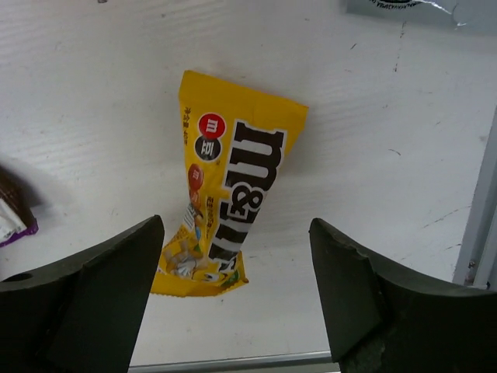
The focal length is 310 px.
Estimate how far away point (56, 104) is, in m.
0.166
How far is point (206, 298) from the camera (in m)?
0.249
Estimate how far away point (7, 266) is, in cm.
23.3
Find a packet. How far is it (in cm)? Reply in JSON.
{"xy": [241, 130], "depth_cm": 14.9}
